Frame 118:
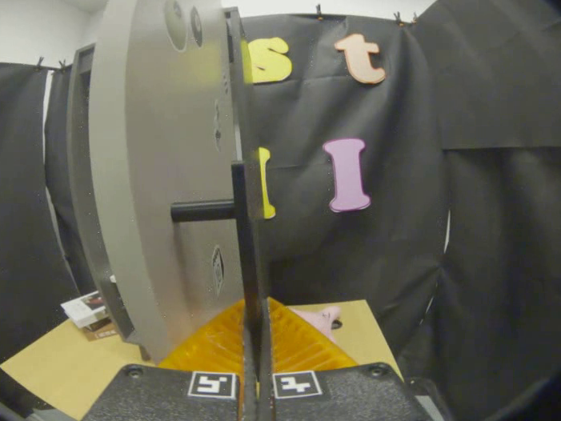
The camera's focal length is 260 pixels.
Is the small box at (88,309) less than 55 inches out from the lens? Yes
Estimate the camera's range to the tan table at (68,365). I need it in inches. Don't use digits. Eighteen inches
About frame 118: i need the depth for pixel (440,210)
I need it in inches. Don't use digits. Thirty-eight inches
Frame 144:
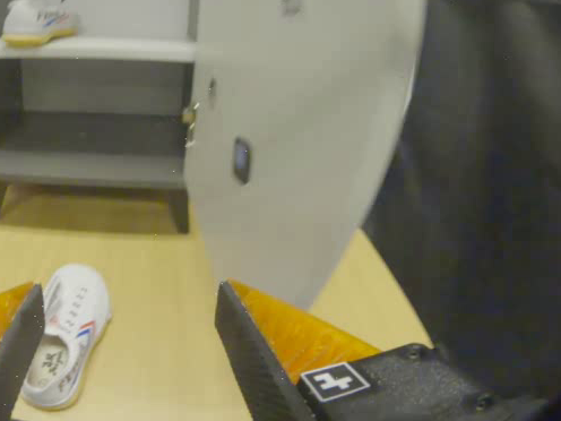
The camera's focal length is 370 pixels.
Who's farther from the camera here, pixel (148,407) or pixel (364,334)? Pixel (364,334)
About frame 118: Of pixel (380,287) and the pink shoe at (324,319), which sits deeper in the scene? Pixel (380,287)
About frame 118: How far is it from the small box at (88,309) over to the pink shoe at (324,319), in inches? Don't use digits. Thirty inches
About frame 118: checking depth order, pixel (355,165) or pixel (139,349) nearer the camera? Pixel (139,349)
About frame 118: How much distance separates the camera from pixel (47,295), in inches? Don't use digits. Thirty-one inches
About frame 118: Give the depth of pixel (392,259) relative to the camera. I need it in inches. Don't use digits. Forty inches
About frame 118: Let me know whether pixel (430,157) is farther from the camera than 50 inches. No
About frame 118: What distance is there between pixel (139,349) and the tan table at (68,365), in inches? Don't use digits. Ten inches
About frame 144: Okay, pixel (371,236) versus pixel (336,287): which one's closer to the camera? Pixel (336,287)
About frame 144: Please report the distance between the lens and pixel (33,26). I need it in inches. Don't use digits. Thirteen inches
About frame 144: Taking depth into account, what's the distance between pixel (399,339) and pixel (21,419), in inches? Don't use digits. Nineteen inches
